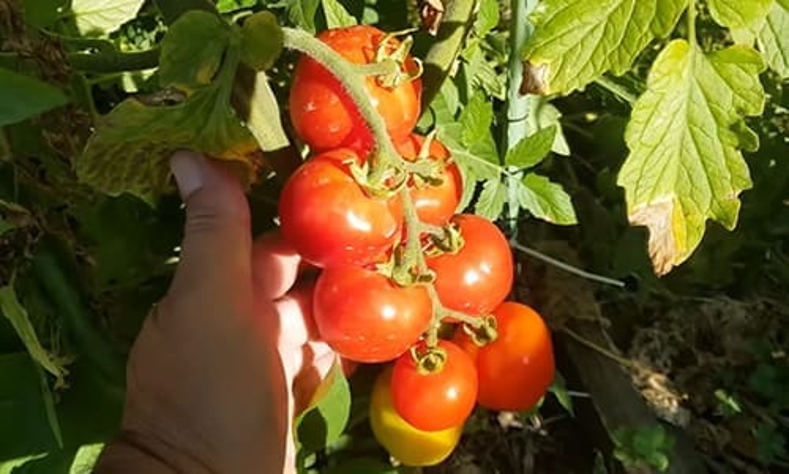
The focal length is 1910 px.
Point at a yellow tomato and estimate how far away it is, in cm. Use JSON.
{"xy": [406, 433], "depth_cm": 83.4}
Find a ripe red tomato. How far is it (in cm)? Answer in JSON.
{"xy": [335, 105], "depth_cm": 69.2}
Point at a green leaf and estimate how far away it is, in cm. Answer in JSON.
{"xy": [690, 146], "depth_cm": 67.9}
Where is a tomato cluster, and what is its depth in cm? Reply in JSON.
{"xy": [412, 250], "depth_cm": 70.1}
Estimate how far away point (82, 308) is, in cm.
82.9
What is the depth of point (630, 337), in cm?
102.0
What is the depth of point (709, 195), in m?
0.68
